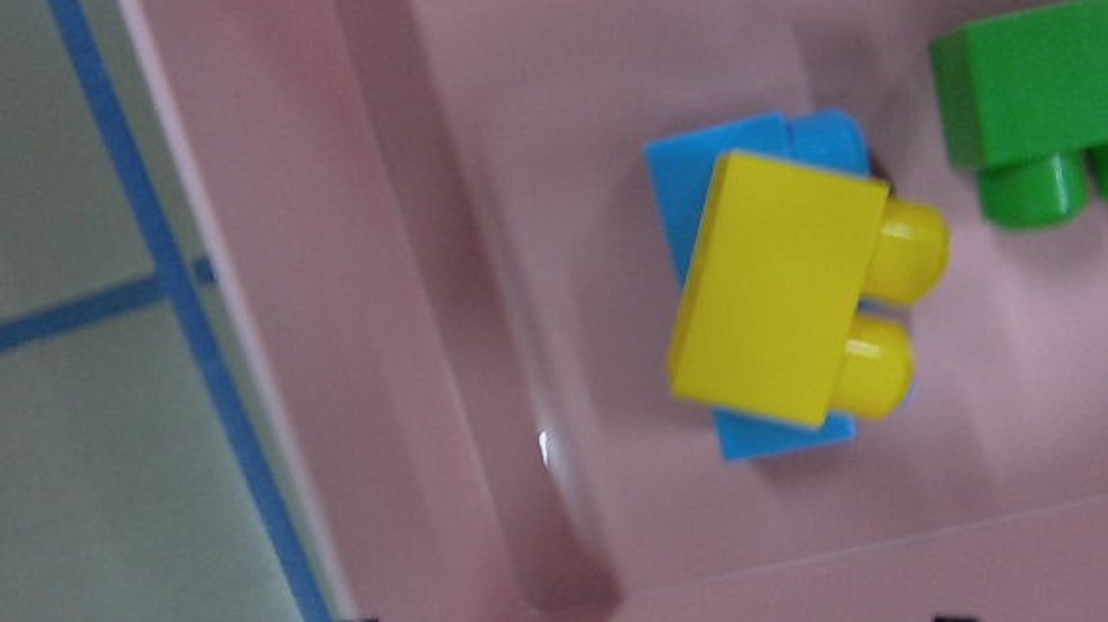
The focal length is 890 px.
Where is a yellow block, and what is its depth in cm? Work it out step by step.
Location: (798, 239)
Edge pixels: (779, 419), (840, 174)
Apparent size = sqrt((840 - 779)**2 + (419 - 174)**2) = 252 px
Real size ~ 6.5 cm
Depth = focal length * real size / apparent size = 890 * 6.5 / 252 = 23.0 cm
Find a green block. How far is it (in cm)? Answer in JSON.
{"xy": [1051, 93], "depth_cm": 23.7}
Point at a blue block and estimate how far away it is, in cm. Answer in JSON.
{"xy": [827, 141], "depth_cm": 25.7}
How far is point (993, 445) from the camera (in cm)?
30.0
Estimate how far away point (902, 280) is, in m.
0.24
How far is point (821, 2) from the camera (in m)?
0.28
